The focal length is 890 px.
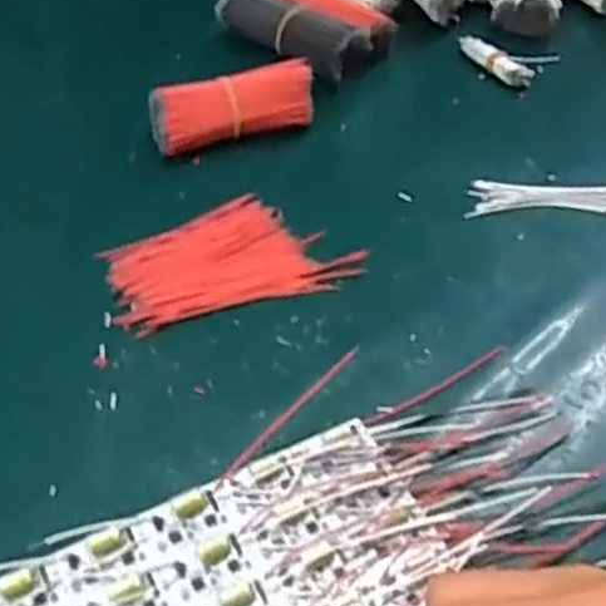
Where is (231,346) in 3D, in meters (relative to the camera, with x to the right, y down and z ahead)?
(-0.033, 0.021, 0.418)

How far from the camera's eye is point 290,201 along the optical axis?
47.7 cm

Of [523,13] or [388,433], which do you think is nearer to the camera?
[388,433]

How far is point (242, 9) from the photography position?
551 millimetres

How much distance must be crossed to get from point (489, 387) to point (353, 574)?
115 mm

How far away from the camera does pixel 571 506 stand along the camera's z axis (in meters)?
0.368

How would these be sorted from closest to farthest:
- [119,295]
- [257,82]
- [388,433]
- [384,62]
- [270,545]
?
[270,545] → [388,433] → [119,295] → [257,82] → [384,62]

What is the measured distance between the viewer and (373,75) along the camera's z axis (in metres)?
0.559

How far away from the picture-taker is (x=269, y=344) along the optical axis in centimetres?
42.1

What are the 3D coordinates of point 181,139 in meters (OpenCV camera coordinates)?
(-0.065, -0.088, 0.486)

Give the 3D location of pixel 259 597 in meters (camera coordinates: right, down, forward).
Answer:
(-0.017, 0.114, 0.341)

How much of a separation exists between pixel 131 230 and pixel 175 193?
0.034 m

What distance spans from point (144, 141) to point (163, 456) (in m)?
0.200

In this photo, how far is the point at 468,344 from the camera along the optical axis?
0.425m

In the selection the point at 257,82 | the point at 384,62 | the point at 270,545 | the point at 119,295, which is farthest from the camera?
the point at 384,62

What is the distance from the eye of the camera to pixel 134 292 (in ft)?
1.417

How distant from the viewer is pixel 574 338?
42.9 centimetres

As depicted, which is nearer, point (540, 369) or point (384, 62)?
point (540, 369)

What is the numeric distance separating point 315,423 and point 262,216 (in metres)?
0.129

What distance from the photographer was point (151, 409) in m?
0.397

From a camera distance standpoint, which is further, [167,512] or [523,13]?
[523,13]

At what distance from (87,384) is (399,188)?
20.2 cm

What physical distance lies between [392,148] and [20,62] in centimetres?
23.9
